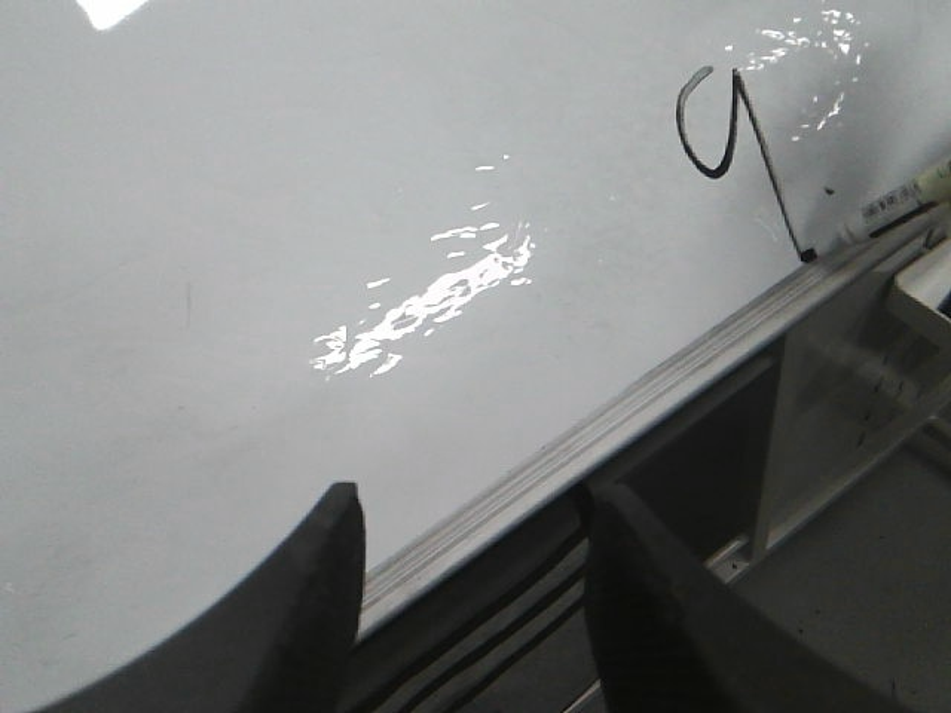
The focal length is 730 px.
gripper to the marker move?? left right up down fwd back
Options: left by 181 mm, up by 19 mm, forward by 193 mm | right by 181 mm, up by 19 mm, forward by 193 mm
right by 181 mm, up by 19 mm, forward by 193 mm
